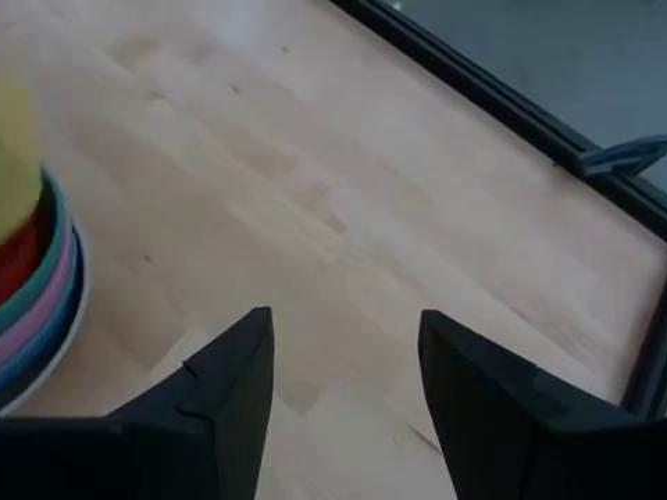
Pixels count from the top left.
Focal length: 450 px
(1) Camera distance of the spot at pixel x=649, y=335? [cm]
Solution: 41.2 cm.
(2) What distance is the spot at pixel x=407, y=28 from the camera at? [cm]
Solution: 47.0 cm.
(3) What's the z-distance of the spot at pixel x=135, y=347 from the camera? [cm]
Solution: 29.9 cm.
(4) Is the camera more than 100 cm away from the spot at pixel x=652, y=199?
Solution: No.
